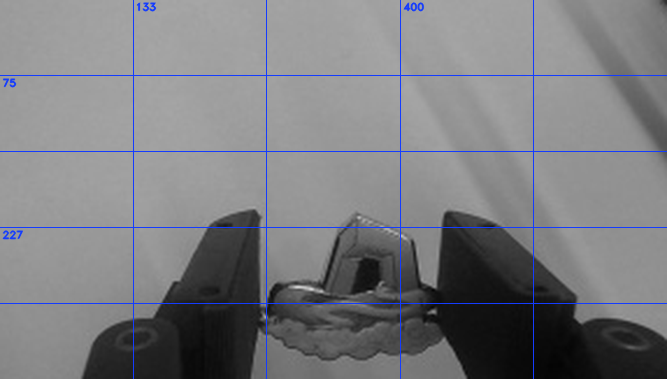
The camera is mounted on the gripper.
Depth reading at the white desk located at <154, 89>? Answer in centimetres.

16.3

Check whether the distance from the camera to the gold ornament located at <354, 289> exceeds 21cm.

No

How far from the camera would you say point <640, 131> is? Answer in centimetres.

19.2

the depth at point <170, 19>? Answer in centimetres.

17.2

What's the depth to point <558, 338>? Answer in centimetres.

7.2

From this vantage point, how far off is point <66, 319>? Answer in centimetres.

13.7

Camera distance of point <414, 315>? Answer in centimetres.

9.4

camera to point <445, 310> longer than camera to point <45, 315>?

No

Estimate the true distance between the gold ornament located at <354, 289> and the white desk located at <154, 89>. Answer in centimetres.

10.6

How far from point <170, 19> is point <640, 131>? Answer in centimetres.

17.1

